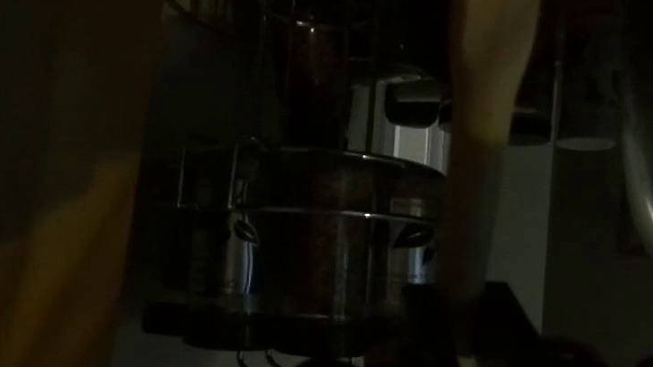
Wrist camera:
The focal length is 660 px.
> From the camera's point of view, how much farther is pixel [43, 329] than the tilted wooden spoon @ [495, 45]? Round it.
Roughly 4 cm farther from the camera.
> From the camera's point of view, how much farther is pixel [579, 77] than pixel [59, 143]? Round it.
Roughly 24 cm farther from the camera.
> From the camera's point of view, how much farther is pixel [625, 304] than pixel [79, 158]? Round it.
Roughly 180 cm farther from the camera.
